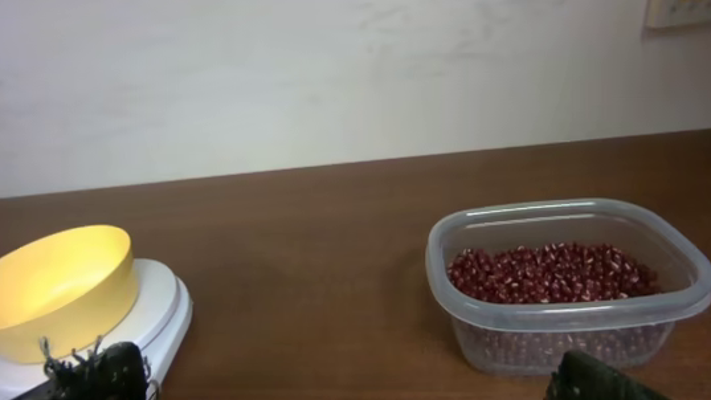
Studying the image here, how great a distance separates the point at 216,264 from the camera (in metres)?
0.442

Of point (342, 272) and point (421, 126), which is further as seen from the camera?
point (421, 126)

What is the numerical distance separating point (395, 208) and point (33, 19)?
524mm

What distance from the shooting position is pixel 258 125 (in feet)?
2.000

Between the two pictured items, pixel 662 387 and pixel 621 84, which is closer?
pixel 662 387

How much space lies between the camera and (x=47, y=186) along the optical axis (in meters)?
0.671

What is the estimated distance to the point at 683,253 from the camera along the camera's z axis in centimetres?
26.0

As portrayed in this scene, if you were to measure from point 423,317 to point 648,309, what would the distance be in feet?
0.513

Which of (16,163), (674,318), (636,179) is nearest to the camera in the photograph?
(674,318)

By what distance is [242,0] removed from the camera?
1.751 feet

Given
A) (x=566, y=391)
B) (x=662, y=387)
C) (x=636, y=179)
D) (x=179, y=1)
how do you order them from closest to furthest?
(x=566, y=391)
(x=662, y=387)
(x=636, y=179)
(x=179, y=1)

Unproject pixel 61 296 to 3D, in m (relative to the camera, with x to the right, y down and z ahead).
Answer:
(-0.243, 0.080, 0.349)

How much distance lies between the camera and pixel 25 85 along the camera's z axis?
0.595 m

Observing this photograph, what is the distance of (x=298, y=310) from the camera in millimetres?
364

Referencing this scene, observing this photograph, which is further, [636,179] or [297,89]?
[297,89]

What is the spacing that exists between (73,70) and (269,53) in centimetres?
27.3

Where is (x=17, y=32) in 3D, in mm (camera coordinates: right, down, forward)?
(-442, -219, 562)

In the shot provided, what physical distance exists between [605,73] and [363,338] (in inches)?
18.68

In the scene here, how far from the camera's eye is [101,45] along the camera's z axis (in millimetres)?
566

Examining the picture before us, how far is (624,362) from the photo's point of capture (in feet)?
0.863

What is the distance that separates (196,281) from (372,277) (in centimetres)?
17.5

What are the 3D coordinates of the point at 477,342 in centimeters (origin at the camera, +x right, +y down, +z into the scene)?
(7.6, 8.8, 26.4)

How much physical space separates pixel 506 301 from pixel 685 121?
0.484 m
